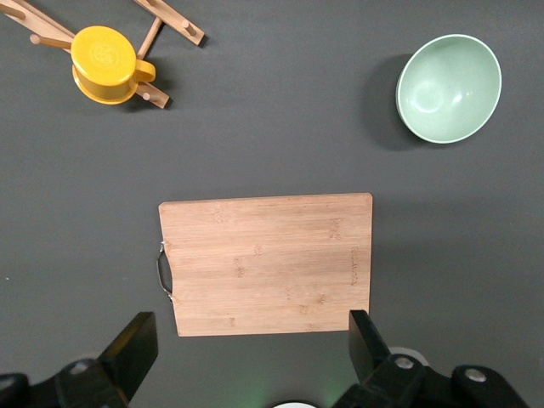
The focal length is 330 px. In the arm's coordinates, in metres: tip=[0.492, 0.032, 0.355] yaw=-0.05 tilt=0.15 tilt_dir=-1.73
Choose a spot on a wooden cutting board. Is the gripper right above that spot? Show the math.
Wooden cutting board: pixel (273, 263)
Spot straight below the gripper: (271, 193)
Error right in the image: about 0.000 m
Error up in the image: about -0.115 m
Image right, in the arm's axes = (cos(yaw), sin(yaw)) = (cos(-0.05), sin(-0.05)) = (0.999, -0.050)
Image up, in the arm's axes = (-sin(yaw), cos(yaw)) = (0.050, 0.999)
Move = error right * image right + error up * image up = 0.000 * (0.999, -0.050) + (-0.115) * (0.050, 0.999) = (-0.006, -0.115) m
New position = tip + move = (0.492, 0.032) + (-0.006, -0.115) = (0.486, -0.083) m
Distance to move = sqrt((-0.006)^2 + (-0.115)^2) = 0.115 m
Lined up (within 0.02 m)? 0.115 >= 0.02, so no
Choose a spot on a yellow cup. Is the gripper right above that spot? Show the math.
Yellow cup: pixel (108, 72)
Spot straight below the gripper: (271, 193)
Error right in the image: about -0.178 m
Error up in the image: about 0.165 m
Image right, in the arm's axes = (cos(yaw), sin(yaw)) = (cos(-0.05), sin(-0.05)) = (0.999, -0.050)
Image up, in the arm's axes = (-sin(yaw), cos(yaw)) = (0.050, 0.999)
Move = error right * image right + error up * image up = -0.178 * (0.999, -0.050) + 0.165 * (0.050, 0.999) = (-0.170, 0.174) m
New position = tip + move = (0.492, 0.032) + (-0.170, 0.174) = (0.322, 0.206) m
Distance to move = sqrt((-0.170)^2 + 0.174^2) = 0.243 m
Lined up (within 0.02 m)? 0.243 >= 0.02, so no
